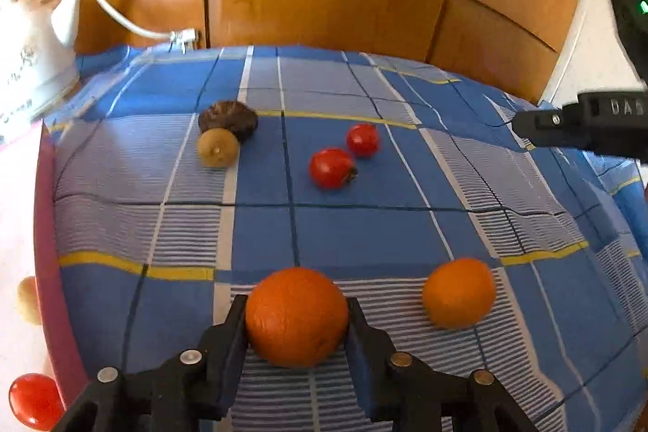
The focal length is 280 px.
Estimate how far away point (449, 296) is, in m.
0.112
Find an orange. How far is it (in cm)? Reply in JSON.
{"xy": [297, 317], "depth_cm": 8.9}
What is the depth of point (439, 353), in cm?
11.7
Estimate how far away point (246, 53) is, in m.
0.327
